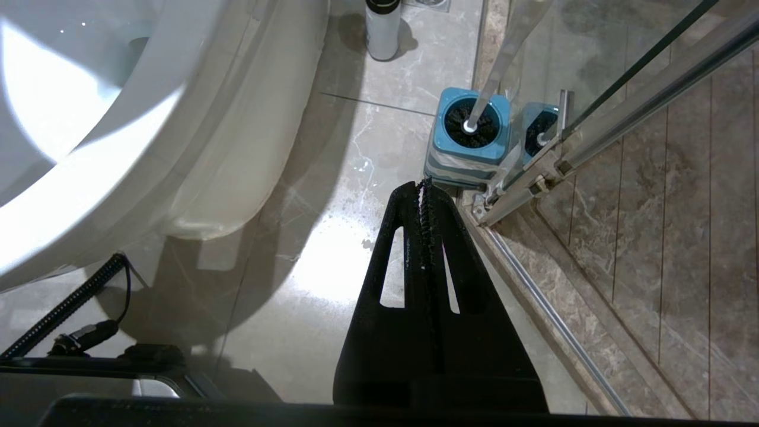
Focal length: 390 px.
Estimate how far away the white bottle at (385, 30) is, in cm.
67.0
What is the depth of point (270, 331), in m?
0.626
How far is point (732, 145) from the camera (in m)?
0.686
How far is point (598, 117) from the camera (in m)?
0.297
